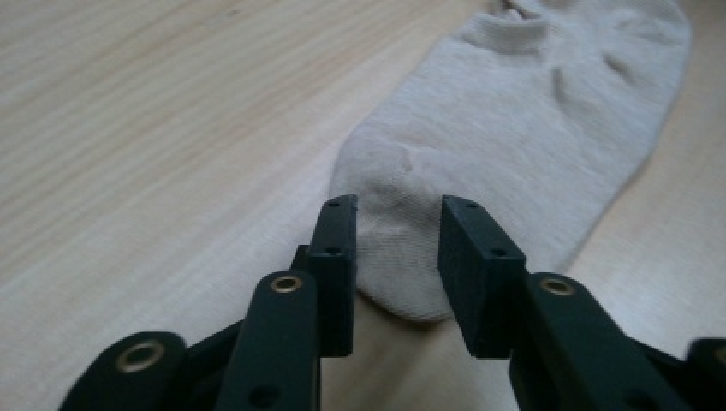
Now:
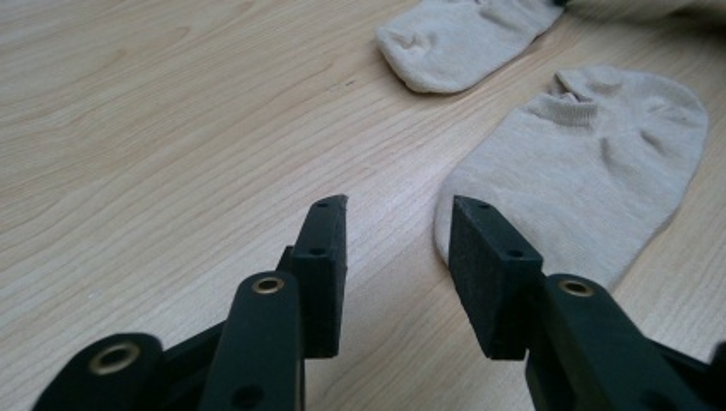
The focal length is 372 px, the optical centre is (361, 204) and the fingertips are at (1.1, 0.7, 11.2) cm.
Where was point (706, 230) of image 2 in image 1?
[676, 183]
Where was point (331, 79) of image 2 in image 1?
[208, 9]
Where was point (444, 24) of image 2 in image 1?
out of view
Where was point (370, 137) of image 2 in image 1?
[252, 83]
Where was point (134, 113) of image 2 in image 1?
out of view
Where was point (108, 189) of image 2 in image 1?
out of view
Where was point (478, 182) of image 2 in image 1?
[388, 139]
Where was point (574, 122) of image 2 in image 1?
[518, 49]
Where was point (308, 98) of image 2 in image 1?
[176, 35]
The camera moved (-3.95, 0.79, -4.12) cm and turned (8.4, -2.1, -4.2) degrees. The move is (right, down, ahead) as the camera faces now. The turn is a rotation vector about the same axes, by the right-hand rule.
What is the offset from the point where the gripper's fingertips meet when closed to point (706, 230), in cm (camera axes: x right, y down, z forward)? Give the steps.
Match in image 1: (676, 183)
Lens distortion: small
Without the rotation = (676, 183) rotated by (-8.4, 2.1, 4.2) degrees = (701, 262)
Parallax in y = 262 − 230 = 32 px
Pixels from centre = 262 − 204 = 58 px
Depth = (focal length × move down − pixels from centre × move ahead) / parallax = (372 × 0.79 − 58 × (-4.12)) / 32 = (293.88 − (-238.96)) / 32 = 532.84 / 32 = 16.7 cm
Right of the camera ≈ 15.7 cm
Down from the camera ≈ 1.2 cm
From the fingertips = (right, down, depth) − fingertips = (15.7, 1.2, 16.7) − (1.1, 0.7, 11.2) = (14.6, 0.5, 5.5) cm
If I closed now, would that point be between the fingertips? no
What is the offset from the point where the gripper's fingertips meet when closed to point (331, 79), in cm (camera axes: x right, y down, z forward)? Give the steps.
Match in image 1: (208, 9)
Lens distortion: small
Without the rotation = (208, 9) rotated by (-8.4, 2.1, 4.2) degrees = (244, 67)
Parallax in x = 244 − 331 = -87 px
Pixels from centre = 244 − 361 = -117 px
Depth = (focal length × move right − pixels from centre × move ahead) / parallax = (372 × (-3.95) − (-117) × (-4.12)) / (-87) = (-1469.4 − 482.04) / (-87) = -1951.44 / (-87) = 22.4 cm
Right of the camera = (x − centre x) × depth / focal length = (331 − 361) × 22.4 / 372 = -1.8 cm
Down from the camera = (y − centre y) × depth / focal length = (79 − 204) × 22.4 / 372 = -7.5 cm
From the fingertips = (right, down, depth) − fingertips = (-1.8, -7.5, 22.4) − (1.1, 0.7, 11.2) = (-2.9, -8.2, 11.2) cm
If I closed now, would that point be between the fingertips? no
